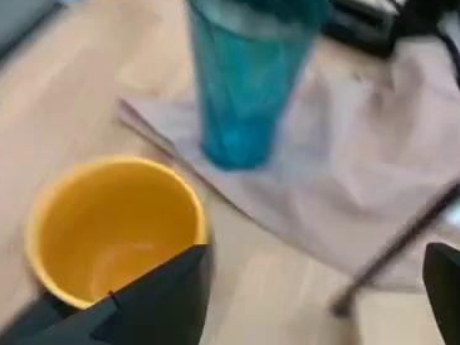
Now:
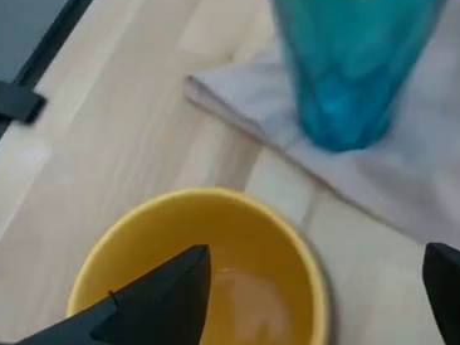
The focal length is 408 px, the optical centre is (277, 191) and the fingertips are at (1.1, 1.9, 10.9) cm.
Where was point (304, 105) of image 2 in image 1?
[209, 132]
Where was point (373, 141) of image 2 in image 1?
[254, 166]
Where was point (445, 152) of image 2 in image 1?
[302, 179]
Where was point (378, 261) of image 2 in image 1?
[248, 248]
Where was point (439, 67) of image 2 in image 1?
[305, 122]
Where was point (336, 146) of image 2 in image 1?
[228, 166]
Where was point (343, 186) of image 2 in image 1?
[230, 194]
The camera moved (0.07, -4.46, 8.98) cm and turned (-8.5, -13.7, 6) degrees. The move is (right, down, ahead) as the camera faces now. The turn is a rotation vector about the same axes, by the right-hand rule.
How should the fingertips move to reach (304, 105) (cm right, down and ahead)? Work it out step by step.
Same point in image 1: (209, 132)
Lens distortion: small
Corrected for the turn = (209, 132) rotated by (8.5, 13.7, -6) degrees = (297, 72)
Parallax in y = 72 − 105 = -33 px
Pixels from centre = 72 − 191 = -119 px
Depth = (focal length × move down − pixels from centre × move ahead) / parallax = (408 × (-4.46) − (-119) × 8.98) / (-33) = (-1819.68 − (-1068.62)) / (-33) = -751.06 / (-33) = 22.8 cm
Right of the camera = (x − centre x) × depth / focal length = (304 − 277) × 22.8 / 408 = 1.5 cm
Down from the camera = (y − centre y) × depth / focal length = (105 − 191) × 22.8 / 408 = -4.8 cm
From the fingertips = (right, down, depth) − fingertips = (1.5, -4.8, 22.8) − (1.1, 1.9, 10.9) = (0.4, -6.7, 11.9) cm
Between the fingers? no
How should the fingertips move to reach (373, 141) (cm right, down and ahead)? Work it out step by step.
Same point in image 1: (254, 166)
Lens distortion: small
Corrected for the turn = (254, 166) rotated by (8.5, 13.7, -6) degrees = (347, 101)
Parallax in y = 101 − 141 = -40 px
Pixels from centre = 101 − 191 = -90 px
Depth = (focal length × move down − pixels from centre × move ahead) / parallax = (408 × (-4.46) − (-90) × 8.98) / (-40) = (-1819.68 − (-808.2)) / (-40) = -1011.48 / (-40) = 25.3 cm
Right of the camera = (x − centre x) × depth / focal length = (373 − 277) × 25.3 / 408 = 6.0 cm
Down from the camera = (y − centre y) × depth / focal length = (141 − 191) × 25.3 / 408 = -3.1 cm
From the fingertips = (right, down, depth) − fingertips = (6.0, -3.1, 25.3) − (1.1, 1.9, 10.9) = (4.9, -5.0, 14.4) cm
Between the fingers? no
